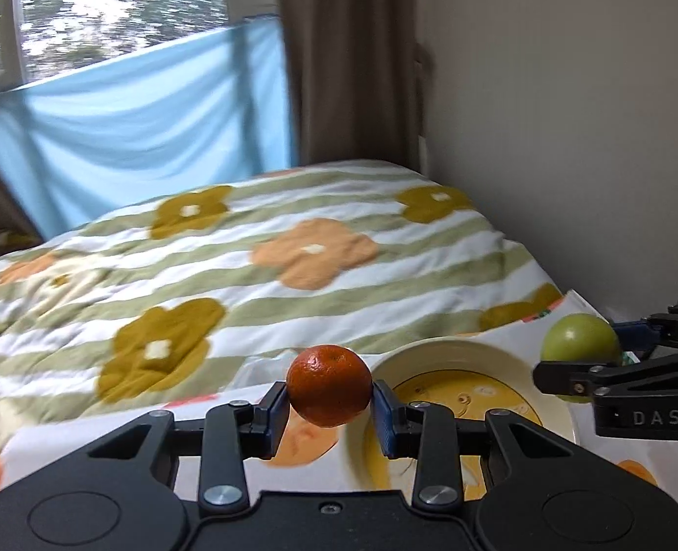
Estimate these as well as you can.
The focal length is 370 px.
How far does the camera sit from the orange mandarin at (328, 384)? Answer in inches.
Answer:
5.1 inches.
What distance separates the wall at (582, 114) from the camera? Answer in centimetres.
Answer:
I'd estimate 66.6 centimetres.
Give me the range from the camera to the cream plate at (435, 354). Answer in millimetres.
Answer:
Somewhere near 324 millimetres.
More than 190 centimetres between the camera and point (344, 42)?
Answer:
No
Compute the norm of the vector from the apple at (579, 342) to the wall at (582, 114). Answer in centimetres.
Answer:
Roughly 79.4 centimetres.
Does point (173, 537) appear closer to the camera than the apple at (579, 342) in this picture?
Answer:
Yes
